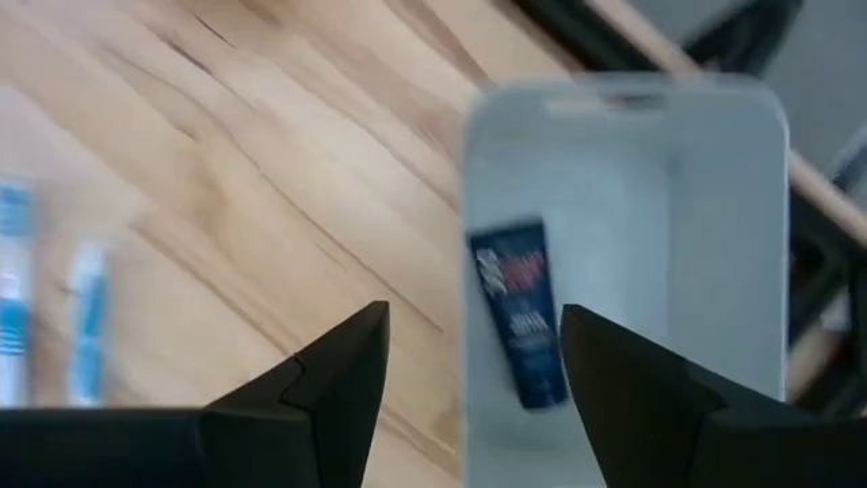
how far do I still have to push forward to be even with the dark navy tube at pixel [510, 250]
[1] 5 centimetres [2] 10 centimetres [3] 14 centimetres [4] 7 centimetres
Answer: [3]
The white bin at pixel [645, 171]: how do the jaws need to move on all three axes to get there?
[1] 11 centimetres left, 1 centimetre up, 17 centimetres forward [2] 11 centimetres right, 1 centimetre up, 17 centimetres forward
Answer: [2]
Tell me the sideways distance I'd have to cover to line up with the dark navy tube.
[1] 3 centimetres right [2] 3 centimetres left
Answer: [1]
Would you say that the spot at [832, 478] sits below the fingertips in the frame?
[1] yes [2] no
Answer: [1]
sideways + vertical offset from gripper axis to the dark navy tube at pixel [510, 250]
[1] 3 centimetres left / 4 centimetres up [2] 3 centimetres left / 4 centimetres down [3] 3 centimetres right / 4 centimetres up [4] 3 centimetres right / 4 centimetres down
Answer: [4]
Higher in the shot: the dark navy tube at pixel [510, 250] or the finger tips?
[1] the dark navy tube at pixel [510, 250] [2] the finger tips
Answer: [1]
